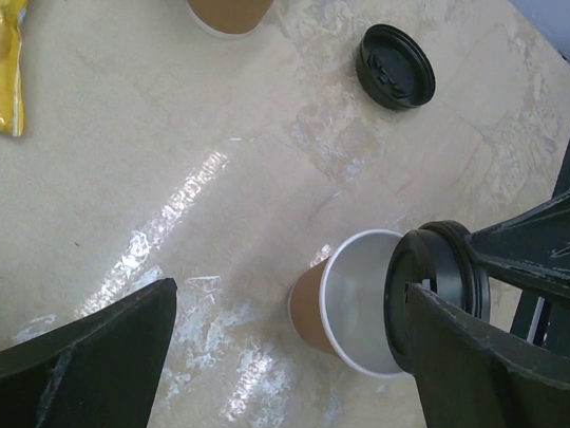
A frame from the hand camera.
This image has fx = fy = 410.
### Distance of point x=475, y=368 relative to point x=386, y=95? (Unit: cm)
34.0 cm

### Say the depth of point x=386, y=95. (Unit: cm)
38.6 cm

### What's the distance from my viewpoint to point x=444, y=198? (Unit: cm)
40.6 cm

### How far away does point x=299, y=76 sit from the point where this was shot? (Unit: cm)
37.8 cm

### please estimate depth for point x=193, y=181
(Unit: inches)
12.5 in

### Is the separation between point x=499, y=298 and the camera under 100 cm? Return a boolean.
True

